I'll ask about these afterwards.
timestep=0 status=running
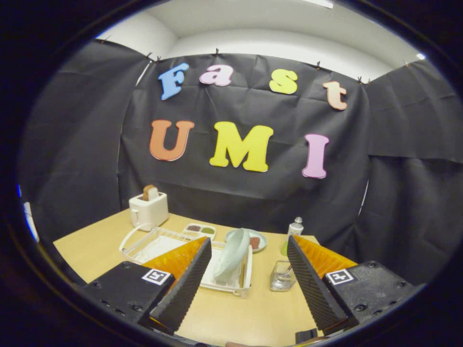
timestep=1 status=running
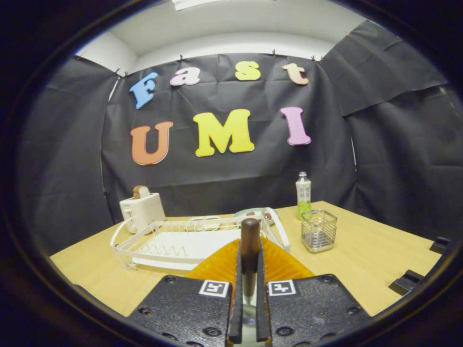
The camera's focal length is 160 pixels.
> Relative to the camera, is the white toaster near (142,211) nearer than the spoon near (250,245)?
no
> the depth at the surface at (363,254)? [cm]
20.6 centimetres
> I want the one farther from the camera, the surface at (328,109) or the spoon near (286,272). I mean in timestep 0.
the surface at (328,109)
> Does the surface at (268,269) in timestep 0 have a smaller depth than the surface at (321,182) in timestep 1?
yes
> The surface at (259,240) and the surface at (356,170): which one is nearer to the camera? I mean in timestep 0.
the surface at (259,240)
